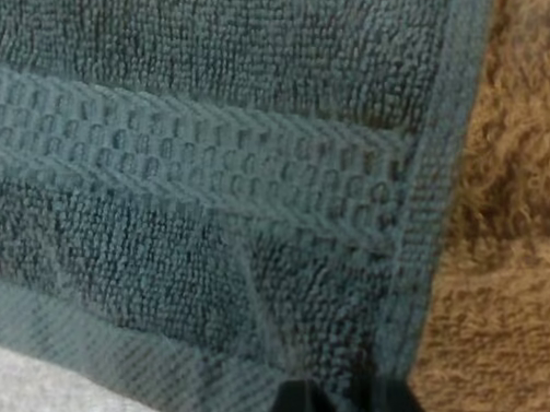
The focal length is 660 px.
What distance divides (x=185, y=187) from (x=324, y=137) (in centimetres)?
3.3

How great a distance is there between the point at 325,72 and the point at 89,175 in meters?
0.059

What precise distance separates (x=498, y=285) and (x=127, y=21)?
0.333 ft

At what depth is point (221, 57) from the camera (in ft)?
0.473

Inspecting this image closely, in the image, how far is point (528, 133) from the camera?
141 mm

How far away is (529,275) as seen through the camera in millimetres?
148

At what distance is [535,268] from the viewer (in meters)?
0.147

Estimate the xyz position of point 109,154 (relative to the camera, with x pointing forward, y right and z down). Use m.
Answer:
(0.152, -0.037, -0.011)

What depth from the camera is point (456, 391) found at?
0.156 m

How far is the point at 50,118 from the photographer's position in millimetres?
157

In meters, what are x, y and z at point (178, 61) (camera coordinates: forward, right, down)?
(0.148, -0.021, -0.031)

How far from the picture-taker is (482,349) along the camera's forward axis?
15.2cm

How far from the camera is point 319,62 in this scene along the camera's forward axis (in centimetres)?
13.5

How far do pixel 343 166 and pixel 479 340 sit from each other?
2.16 inches

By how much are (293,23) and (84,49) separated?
0.050 meters

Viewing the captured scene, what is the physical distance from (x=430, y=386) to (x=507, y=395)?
0.018 m

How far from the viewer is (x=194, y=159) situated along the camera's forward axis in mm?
145

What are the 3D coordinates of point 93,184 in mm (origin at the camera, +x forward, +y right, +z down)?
(154, -41, -5)
